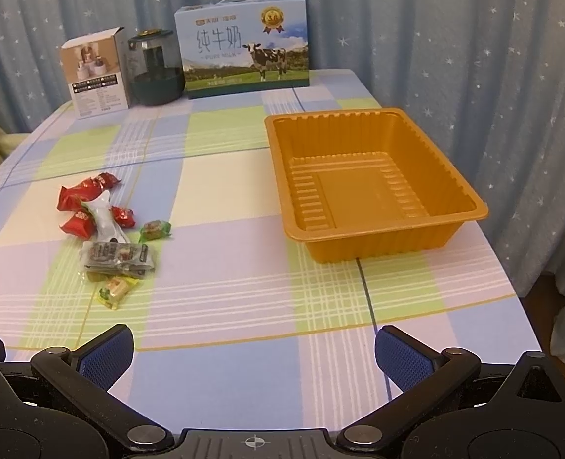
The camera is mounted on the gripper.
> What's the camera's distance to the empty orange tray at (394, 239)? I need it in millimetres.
342
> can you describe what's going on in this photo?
a robot gripper is facing a table with a checked cloth, where some wrapped sweets lie to the left of an empty plastic container, with boxes and a jar at the back.
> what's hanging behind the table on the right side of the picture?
a blue-grey curtain
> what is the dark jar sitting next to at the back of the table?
the dark jar is between two cardboard boxes.
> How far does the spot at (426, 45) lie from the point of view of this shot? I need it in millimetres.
756
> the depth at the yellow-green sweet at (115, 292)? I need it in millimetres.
331
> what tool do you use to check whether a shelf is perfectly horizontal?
a spirit level
